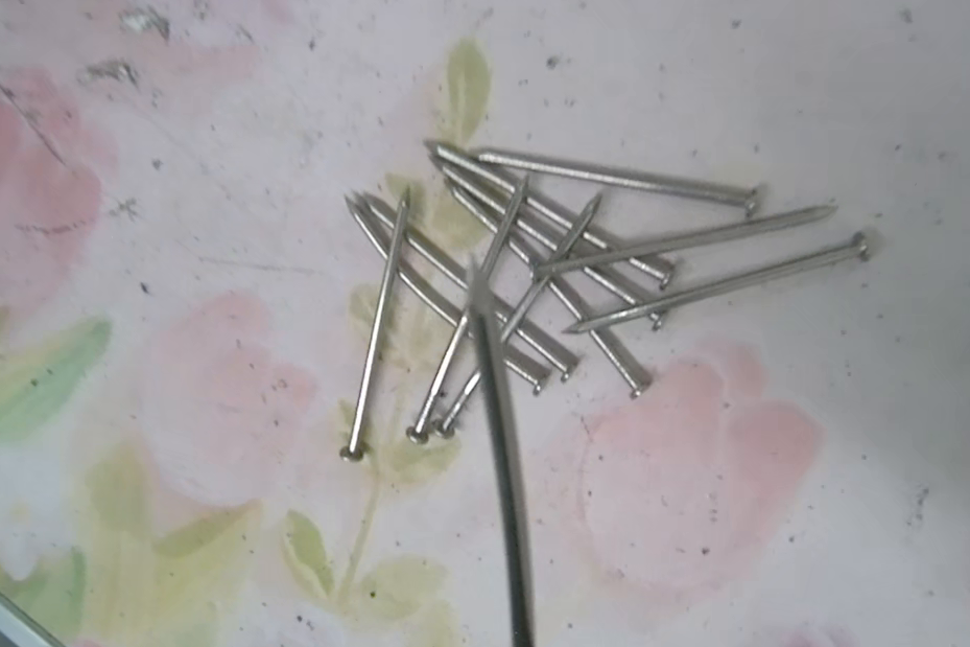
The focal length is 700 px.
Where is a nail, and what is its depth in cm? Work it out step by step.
Pixel: (392, 254)
Opposite edges: (350, 460), (408, 193)
Apparent size = √((408 − 350)² + (460 − 193)²) = 273 px
Physical size ≈ 7.3 cm
Depth = focal length × physical size / apparent size = 700 × 7.3 / 273 = 18.7 cm
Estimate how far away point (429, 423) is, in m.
0.200
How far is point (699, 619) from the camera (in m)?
0.188
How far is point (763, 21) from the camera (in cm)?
16.9
